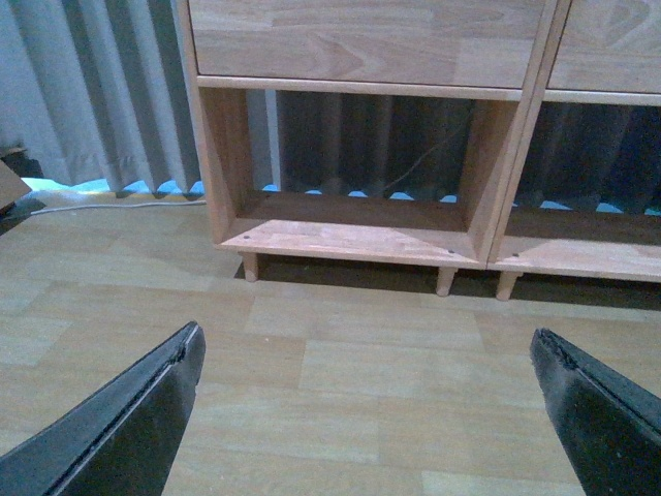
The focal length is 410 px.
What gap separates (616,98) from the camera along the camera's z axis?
2.172 ft

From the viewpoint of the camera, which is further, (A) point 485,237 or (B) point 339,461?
(A) point 485,237

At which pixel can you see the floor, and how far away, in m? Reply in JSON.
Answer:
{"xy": [341, 362], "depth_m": 0.793}

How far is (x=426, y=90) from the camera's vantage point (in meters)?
0.68

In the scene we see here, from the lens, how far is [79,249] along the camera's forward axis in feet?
3.58

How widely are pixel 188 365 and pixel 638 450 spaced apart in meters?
0.09

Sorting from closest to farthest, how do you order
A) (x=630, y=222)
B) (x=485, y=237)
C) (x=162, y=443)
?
(x=162, y=443)
(x=485, y=237)
(x=630, y=222)

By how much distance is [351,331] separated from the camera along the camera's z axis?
86.0 cm

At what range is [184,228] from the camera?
1.17 meters

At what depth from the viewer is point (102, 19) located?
1.00 meters

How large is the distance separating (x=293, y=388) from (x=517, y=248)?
587mm

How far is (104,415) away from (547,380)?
0.304ft

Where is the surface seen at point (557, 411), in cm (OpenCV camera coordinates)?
(5.1, 3.5, 9.2)

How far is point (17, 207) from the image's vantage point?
4.060ft

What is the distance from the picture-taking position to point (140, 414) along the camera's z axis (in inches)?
2.89

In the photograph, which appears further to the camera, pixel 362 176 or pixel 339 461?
pixel 362 176

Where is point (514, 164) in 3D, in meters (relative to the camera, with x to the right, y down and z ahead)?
(0.336, -0.162, 0.745)

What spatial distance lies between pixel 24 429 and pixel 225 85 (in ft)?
2.15
